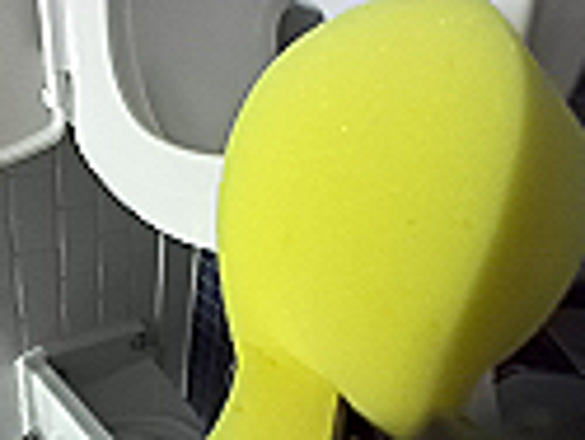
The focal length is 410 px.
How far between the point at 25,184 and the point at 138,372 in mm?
560

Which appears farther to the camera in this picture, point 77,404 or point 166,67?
point 77,404

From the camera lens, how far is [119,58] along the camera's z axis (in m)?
0.432

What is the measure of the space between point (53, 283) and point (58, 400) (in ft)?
0.766

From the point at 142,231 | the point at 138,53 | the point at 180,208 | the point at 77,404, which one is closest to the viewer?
the point at 180,208

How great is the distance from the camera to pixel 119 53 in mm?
432

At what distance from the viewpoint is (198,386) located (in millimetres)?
1271

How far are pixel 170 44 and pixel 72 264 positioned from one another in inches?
23.46

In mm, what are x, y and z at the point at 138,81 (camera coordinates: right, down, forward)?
(-169, -151, 457)

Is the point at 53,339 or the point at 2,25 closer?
the point at 2,25

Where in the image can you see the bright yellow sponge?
[400,222]

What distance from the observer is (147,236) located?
0.998m

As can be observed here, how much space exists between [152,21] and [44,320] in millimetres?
712

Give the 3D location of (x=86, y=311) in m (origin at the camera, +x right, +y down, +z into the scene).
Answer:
(-0.471, 0.210, 0.957)

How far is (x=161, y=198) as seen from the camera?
0.379 m

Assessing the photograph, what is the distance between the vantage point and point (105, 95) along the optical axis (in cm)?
43.3

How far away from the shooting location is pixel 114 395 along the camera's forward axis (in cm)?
99.8

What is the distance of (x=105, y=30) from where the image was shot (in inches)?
16.29
